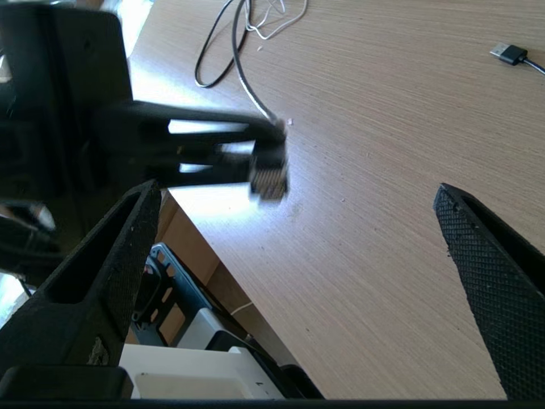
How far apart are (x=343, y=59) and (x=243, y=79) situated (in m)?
0.216

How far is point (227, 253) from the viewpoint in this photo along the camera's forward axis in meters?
0.539

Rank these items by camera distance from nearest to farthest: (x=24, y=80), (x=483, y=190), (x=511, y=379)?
(x=511, y=379), (x=24, y=80), (x=483, y=190)

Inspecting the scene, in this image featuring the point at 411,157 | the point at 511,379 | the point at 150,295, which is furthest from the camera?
the point at 150,295

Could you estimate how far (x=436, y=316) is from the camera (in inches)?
12.20

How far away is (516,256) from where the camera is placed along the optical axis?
0.281 feet

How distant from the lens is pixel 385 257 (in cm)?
35.6

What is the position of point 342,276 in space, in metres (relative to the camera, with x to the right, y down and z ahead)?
(0.073, 0.076, 0.386)

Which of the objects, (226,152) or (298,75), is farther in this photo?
(298,75)

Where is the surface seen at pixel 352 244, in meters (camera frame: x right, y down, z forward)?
(0.084, 0.042, 0.386)

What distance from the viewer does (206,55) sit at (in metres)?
0.744

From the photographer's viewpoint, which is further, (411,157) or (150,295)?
(150,295)

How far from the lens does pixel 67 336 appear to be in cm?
6.5

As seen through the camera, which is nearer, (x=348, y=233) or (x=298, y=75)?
(x=348, y=233)

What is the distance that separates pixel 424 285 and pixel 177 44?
78.9cm

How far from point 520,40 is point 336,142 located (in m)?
0.196

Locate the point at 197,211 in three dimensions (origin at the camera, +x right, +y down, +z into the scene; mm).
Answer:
(-129, 11, 630)

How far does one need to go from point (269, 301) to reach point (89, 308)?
39.7cm

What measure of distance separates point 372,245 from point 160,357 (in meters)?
0.245

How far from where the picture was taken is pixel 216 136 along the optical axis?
0.138 meters

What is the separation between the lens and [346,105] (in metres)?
0.440

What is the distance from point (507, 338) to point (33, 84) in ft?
0.539

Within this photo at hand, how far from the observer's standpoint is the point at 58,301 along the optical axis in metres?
0.076
